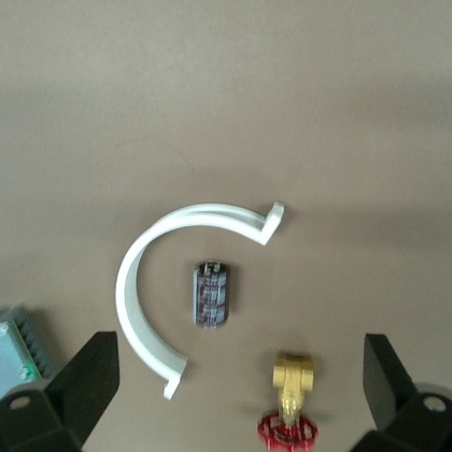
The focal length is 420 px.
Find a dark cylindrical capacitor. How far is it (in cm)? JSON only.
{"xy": [212, 300], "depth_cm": 33.1}
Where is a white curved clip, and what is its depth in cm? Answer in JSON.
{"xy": [243, 221], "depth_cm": 32.0}
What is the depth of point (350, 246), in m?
0.335
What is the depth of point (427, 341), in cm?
35.1
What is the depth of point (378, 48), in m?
0.293
